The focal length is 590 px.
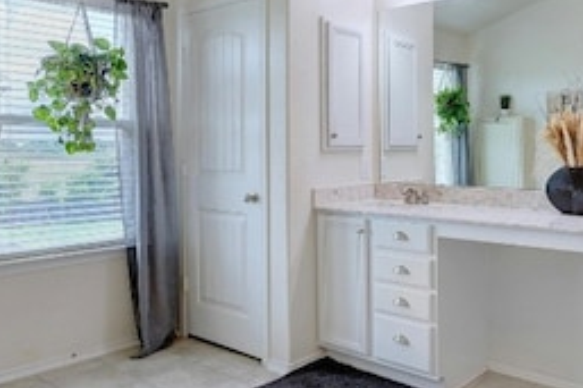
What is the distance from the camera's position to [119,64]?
3218mm

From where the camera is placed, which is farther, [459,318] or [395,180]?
[395,180]

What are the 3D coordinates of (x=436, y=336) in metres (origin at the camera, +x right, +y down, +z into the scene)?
(0.70, 0.67, 2.83)

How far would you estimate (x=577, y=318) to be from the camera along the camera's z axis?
9.42ft

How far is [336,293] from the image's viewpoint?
3236mm

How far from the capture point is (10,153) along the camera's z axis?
10.4 ft

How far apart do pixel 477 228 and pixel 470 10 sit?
4.17 feet

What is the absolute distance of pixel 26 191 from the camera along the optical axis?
3.26m

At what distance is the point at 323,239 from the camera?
10.7 ft

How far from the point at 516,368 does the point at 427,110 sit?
1.49 m

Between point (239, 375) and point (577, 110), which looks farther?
point (239, 375)

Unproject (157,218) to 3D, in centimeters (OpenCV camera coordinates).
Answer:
(-79, 14, 361)

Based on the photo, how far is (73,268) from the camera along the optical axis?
3.46 m

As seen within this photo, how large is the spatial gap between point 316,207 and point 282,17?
1.05m

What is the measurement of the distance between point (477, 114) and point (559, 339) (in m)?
1.22

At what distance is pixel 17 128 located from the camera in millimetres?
3187

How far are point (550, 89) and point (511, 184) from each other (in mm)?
531

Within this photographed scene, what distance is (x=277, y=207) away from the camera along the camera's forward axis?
3203 mm

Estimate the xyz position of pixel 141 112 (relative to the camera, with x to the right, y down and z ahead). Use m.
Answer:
(-0.87, -0.49, 3.50)

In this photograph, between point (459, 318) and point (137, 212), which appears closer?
point (459, 318)

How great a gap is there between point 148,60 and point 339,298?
1798mm
